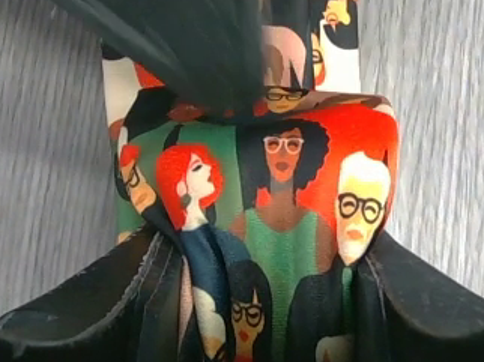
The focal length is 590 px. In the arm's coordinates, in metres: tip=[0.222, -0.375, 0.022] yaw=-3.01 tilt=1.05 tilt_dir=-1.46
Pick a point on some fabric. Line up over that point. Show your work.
Fabric: at (271, 194)
Going straight down, the gripper lands at: (264, 209)
Error right in the picture: about 0.000 m
Error up in the picture: about 0.000 m
Picture right, in the arm's axes = (cos(yaw), sin(yaw)) = (cos(-3.01), sin(-3.01)) = (-0.991, -0.131)
Picture up, in the arm's axes = (-sin(yaw), cos(yaw)) = (0.131, -0.991)
Move = error right * picture right + error up * picture up = 0.000 * (-0.991, -0.131) + 0.000 * (0.131, -0.991) = (0.000, 0.000) m
New position = tip + move = (0.222, -0.375) + (0.000, 0.000) = (0.222, -0.375) m
Distance to move = sqrt(0.000^2 + 0.000^2) = 0.000 m
Lined up before moving (within 0.02 m)? 0.000 < 0.02, so yes
